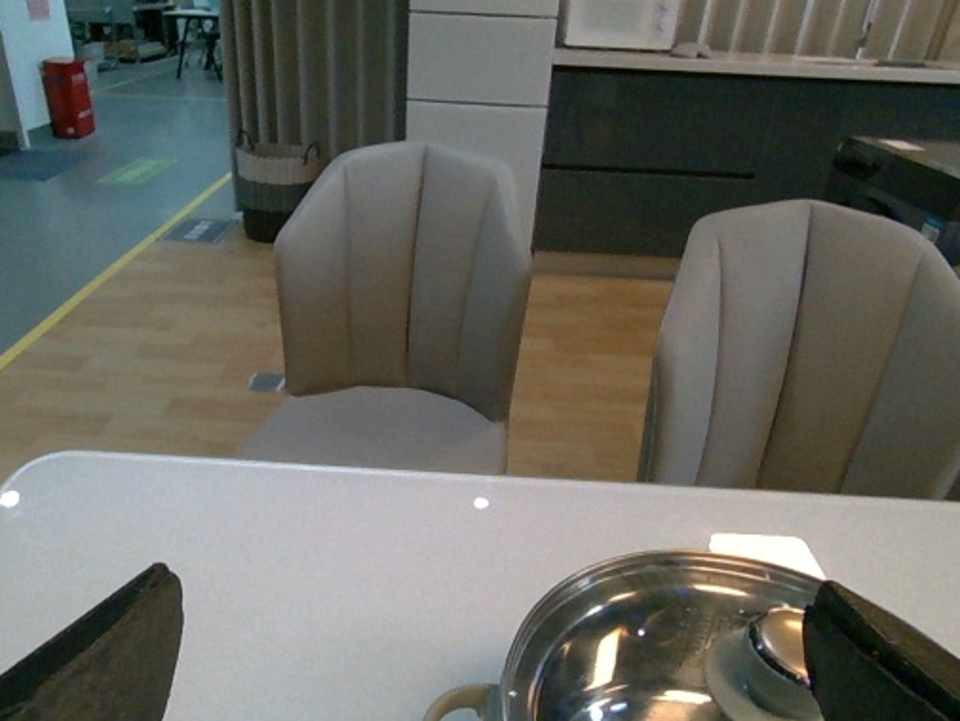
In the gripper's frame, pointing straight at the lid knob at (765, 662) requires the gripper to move down.
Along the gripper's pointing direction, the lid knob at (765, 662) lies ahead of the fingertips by 136 mm.
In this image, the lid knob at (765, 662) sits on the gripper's right.
